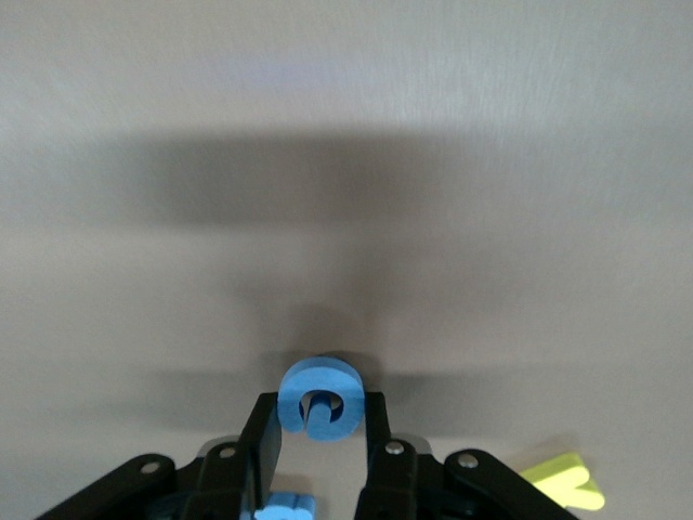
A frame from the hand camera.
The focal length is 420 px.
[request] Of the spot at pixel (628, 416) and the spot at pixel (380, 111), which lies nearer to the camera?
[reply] In the comparison between the spot at pixel (628, 416) and the spot at pixel (380, 111), the closer to the camera is the spot at pixel (380, 111).
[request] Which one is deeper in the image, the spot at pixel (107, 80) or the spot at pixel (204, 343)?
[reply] Of the spot at pixel (204, 343) and the spot at pixel (107, 80), the one with the larger depth is the spot at pixel (204, 343).
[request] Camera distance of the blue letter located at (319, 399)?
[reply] From the viewpoint of this photo, the blue letter located at (319, 399) is 14.5 centimeters away.
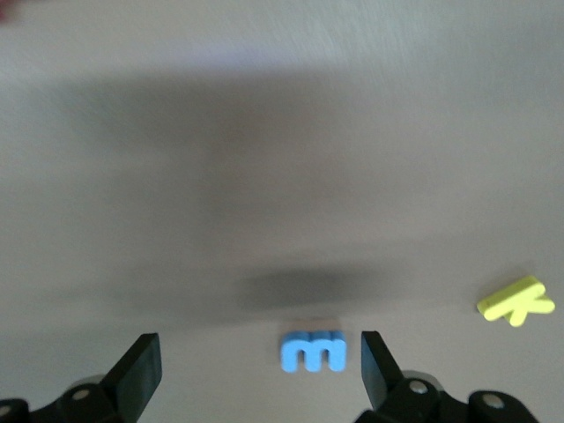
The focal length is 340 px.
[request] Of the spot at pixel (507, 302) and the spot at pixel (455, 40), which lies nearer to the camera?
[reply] In the comparison between the spot at pixel (507, 302) and the spot at pixel (455, 40), the closer to the camera is the spot at pixel (455, 40).
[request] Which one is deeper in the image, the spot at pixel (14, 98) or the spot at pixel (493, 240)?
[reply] Of the spot at pixel (493, 240) and the spot at pixel (14, 98), the one with the larger depth is the spot at pixel (493, 240).
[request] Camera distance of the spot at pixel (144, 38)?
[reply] From the viewpoint of this photo, the spot at pixel (144, 38) is 13.6 centimeters away.
